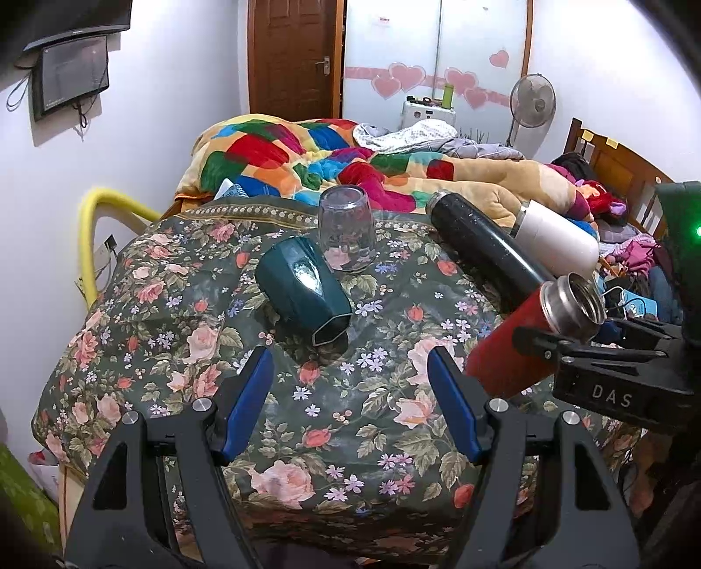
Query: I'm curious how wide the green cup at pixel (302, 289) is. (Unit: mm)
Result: Probably around 59 mm.
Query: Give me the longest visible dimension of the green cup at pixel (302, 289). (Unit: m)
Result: Around 0.100 m, longest side.
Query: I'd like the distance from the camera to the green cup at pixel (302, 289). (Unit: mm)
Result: It's 215 mm away.
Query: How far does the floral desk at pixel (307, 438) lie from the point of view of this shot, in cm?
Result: I'd say 17.8 cm.
